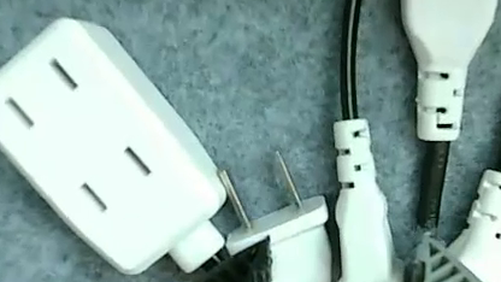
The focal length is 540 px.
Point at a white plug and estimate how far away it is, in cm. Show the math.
Position in the image: (70, 110)
Endpoints: (21, 52), (204, 261)
Size in the image = sqrt((204 - 21)**2 + (261 - 52)**2) = 278 px
Actual size ~ 5.1 cm
Depth = focal length * actual size / size in the image = 540 * 5.1 / 278 = 9.9 cm
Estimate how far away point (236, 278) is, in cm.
11.0
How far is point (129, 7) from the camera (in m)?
0.113
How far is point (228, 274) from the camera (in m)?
0.110
